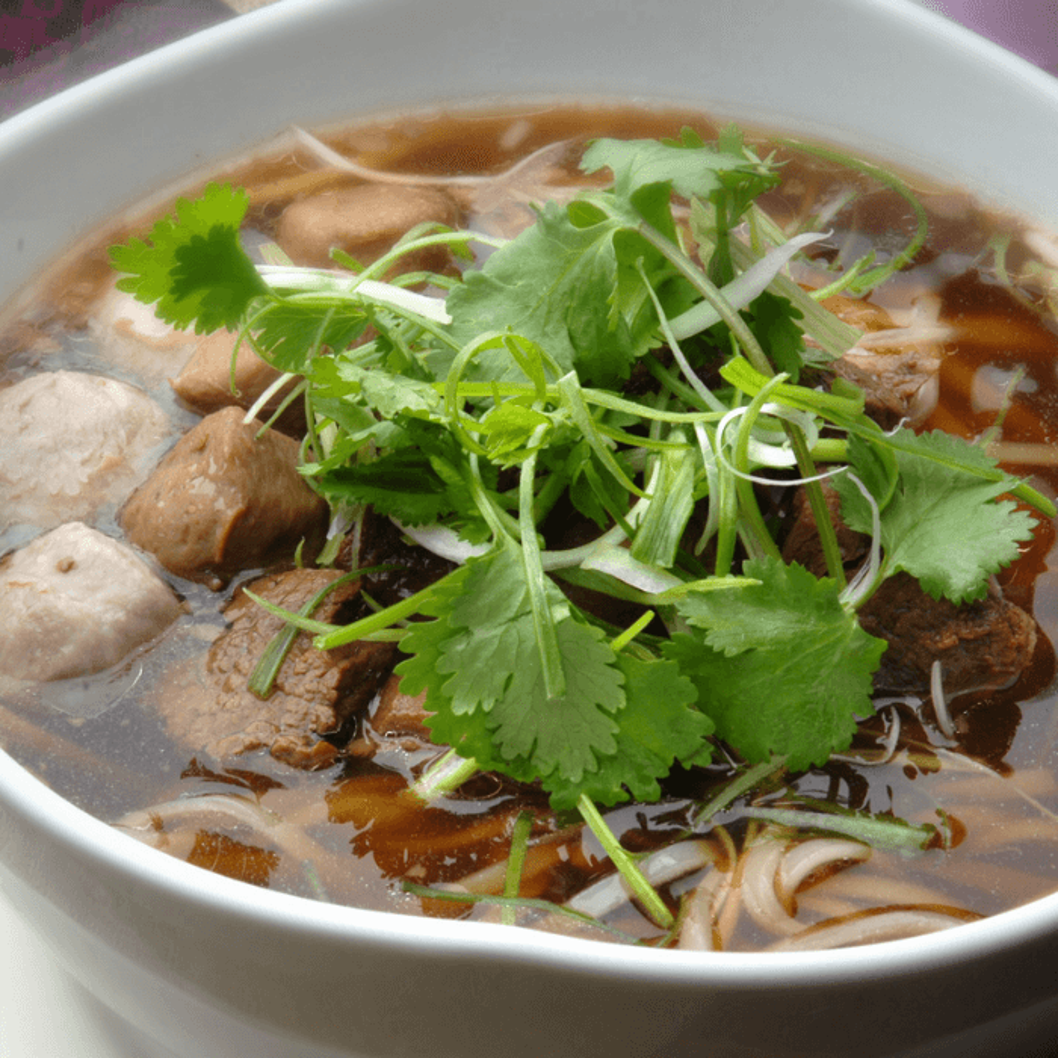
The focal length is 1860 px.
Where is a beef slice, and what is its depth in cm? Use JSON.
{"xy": [295, 688], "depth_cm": 26.3}
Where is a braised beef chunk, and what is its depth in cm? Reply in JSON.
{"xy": [922, 618], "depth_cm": 26.7}
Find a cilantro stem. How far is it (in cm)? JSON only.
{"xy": [537, 581], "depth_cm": 23.7}
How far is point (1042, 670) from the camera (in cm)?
27.1
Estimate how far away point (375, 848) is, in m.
0.252
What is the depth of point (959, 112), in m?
0.349
